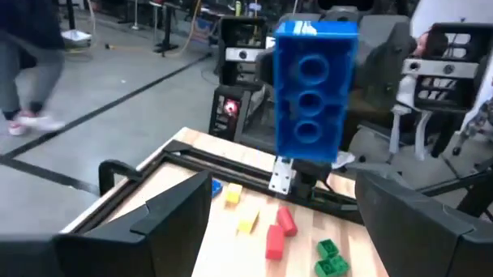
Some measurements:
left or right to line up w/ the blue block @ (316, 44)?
Hmm, right.

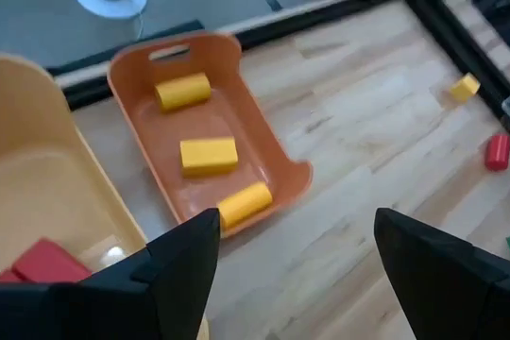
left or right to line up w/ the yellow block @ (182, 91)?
Hmm, left.

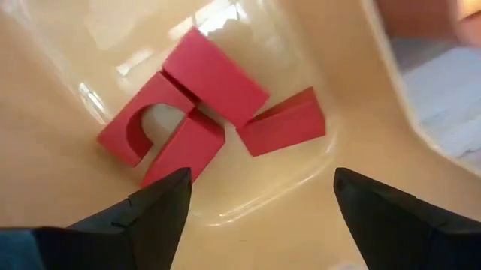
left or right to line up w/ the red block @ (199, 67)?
Hmm, left.

